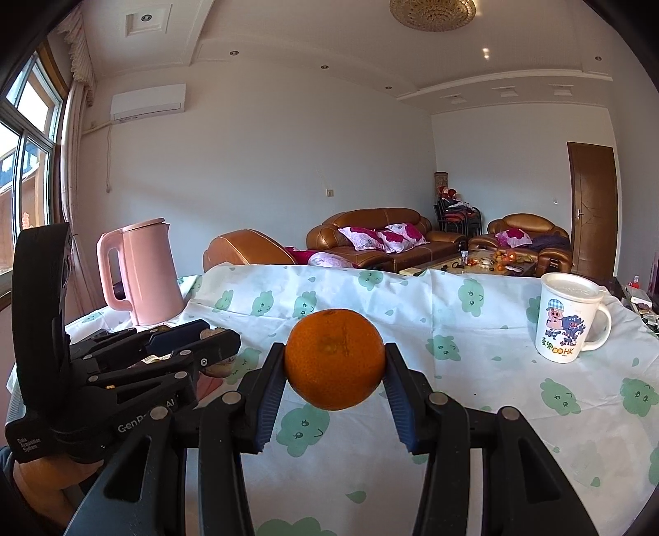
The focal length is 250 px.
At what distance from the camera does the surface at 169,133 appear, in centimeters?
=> 177.3 cm.
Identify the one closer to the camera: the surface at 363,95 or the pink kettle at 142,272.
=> The pink kettle at 142,272.
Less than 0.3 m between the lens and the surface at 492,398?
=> Yes.
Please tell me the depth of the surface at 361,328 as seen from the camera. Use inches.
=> 4.3 in.
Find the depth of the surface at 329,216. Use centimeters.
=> 306.0 cm.
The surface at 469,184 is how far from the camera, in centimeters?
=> 374.4 cm.
